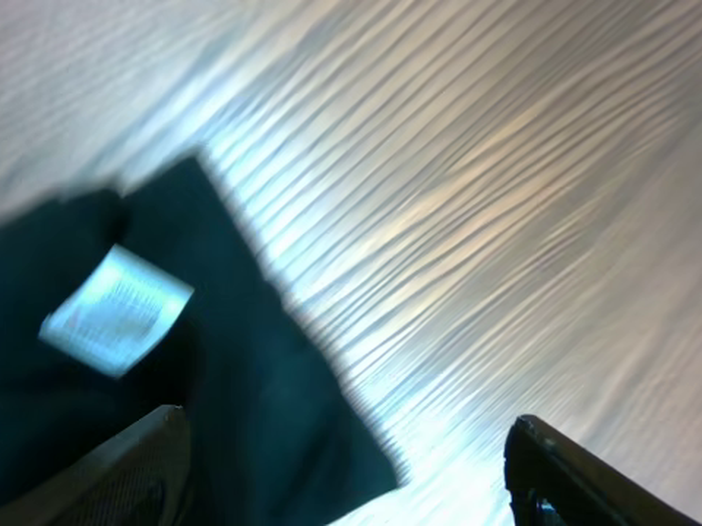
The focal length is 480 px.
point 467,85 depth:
265 mm
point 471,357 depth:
264 mm
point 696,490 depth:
309 mm
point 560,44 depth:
284 mm
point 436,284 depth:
258 mm
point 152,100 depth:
219 mm
